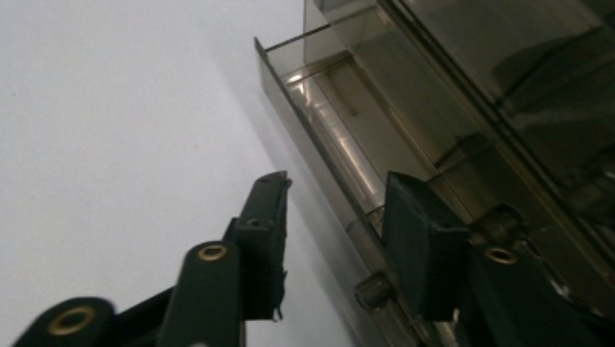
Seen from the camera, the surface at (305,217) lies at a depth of 5.4 in.
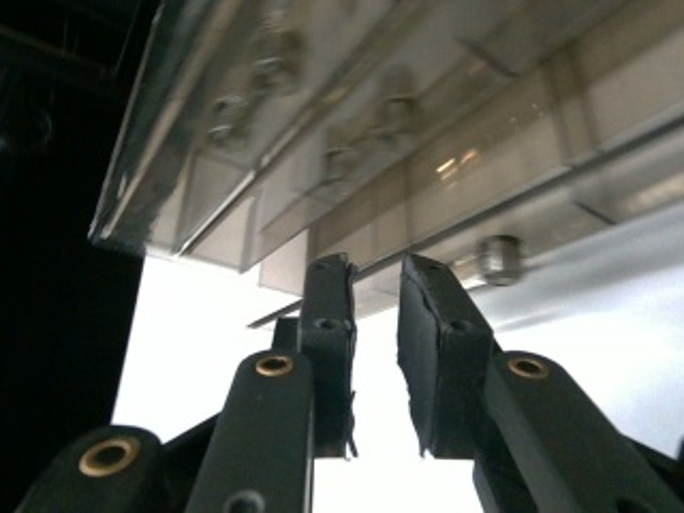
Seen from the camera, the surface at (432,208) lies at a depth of 6.8 in.
